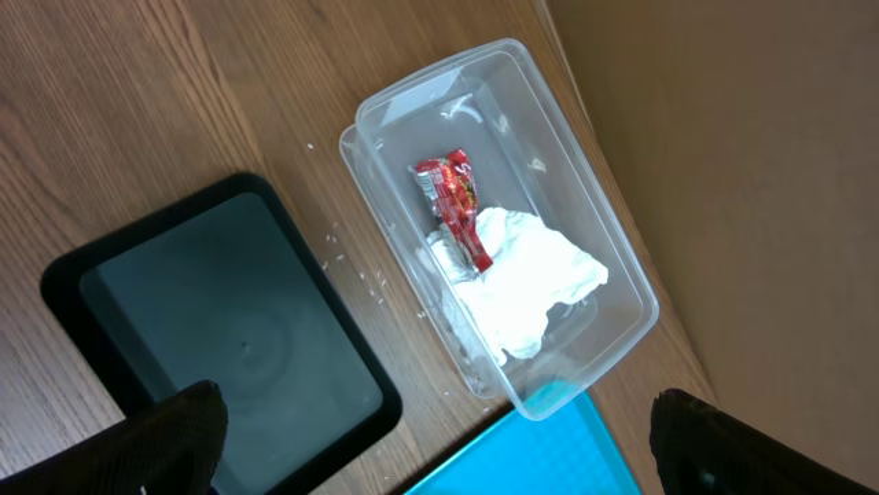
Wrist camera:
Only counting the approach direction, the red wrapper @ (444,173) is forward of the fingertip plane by 38.3 cm.
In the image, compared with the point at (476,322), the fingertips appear lower.
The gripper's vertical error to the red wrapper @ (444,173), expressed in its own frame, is 6.3 cm down.
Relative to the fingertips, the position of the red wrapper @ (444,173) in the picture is higher.
